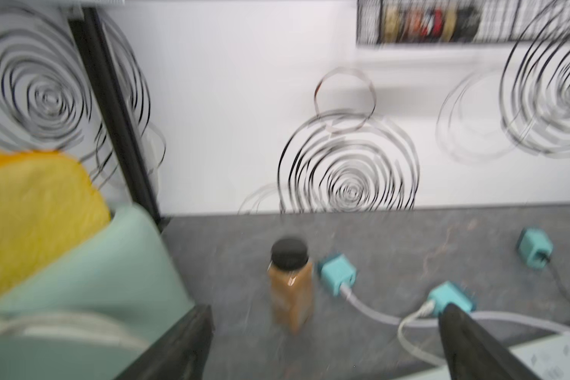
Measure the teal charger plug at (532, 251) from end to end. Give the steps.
Real size ≈ 6.0 cm
Endpoints: (527, 265), (541, 229)
Size in the image = √((541 - 527)² + (265 - 229)²) = 39 px
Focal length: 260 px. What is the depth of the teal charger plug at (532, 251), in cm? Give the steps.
Depth = focal length · real size / size in the image = 260 · 6.0 / 39 = 40.0 cm
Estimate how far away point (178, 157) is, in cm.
53.0
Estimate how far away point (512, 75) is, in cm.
49.9
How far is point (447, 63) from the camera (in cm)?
48.5
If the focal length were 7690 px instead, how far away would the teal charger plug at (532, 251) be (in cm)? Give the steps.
Depth = focal length · real size / size in the image = 7690 · 6.0 / 39 = 1183.1 cm
